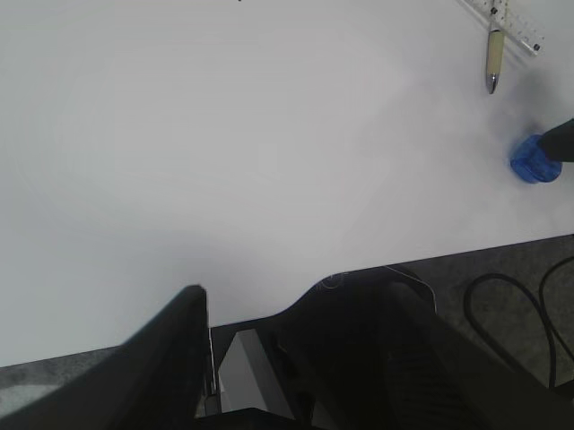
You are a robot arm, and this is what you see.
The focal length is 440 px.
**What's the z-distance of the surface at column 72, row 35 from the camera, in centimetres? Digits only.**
32.7

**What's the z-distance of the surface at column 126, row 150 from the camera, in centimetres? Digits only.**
33.3

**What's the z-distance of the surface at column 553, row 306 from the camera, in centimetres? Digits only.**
145.7

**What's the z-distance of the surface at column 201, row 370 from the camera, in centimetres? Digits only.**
11.0

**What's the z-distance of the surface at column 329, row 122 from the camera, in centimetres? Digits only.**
36.6

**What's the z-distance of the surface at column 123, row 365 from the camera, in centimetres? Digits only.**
7.9

